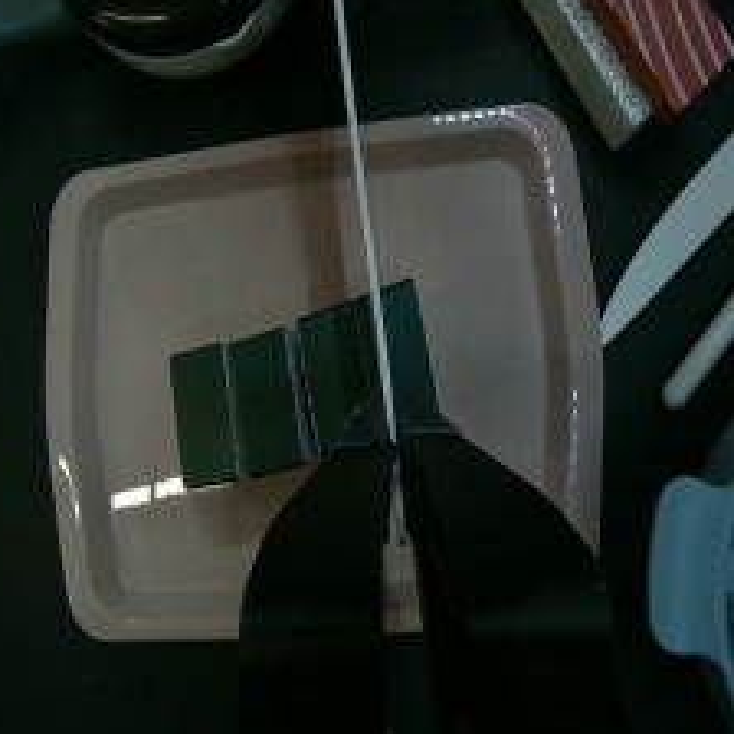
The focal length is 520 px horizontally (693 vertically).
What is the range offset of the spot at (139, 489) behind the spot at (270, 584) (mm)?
151 millimeters
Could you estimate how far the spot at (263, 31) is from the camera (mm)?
208 millimeters
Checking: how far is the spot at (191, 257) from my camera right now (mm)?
228 millimeters
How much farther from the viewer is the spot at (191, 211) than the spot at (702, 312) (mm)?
35 millimeters
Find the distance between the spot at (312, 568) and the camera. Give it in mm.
76 millimeters
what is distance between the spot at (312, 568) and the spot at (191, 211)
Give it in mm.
184 millimeters
